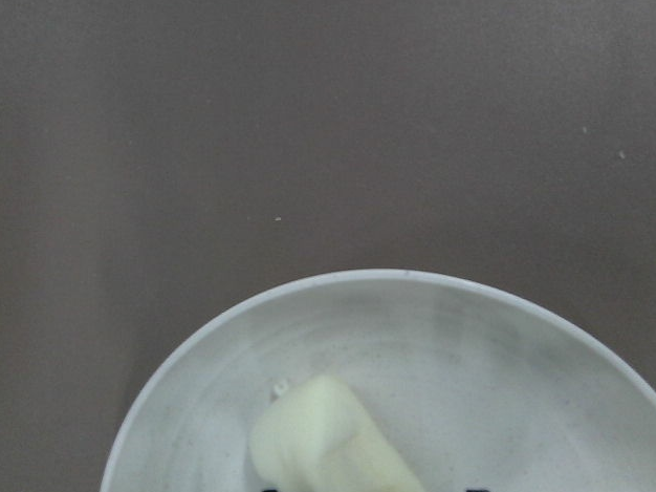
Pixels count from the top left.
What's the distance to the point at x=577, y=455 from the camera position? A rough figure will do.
16 cm

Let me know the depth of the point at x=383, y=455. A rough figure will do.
16 cm

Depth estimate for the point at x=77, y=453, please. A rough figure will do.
20 cm

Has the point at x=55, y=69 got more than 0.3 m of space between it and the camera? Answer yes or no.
no

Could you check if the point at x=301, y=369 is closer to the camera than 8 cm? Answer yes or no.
no

